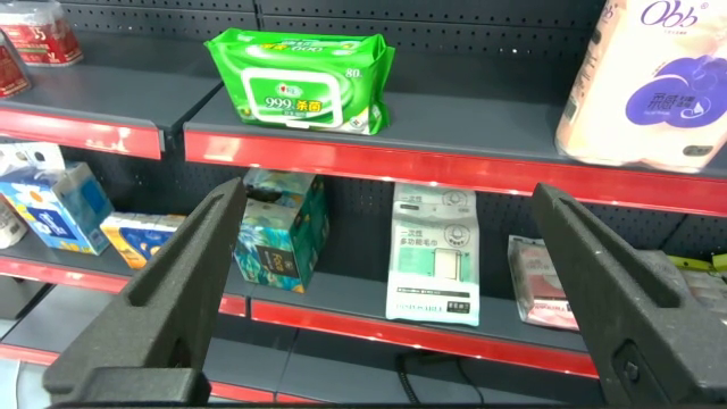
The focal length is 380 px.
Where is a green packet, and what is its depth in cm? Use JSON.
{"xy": [303, 80], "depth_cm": 39.3}
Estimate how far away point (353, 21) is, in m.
0.608
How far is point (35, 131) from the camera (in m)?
0.487
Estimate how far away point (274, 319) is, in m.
0.686
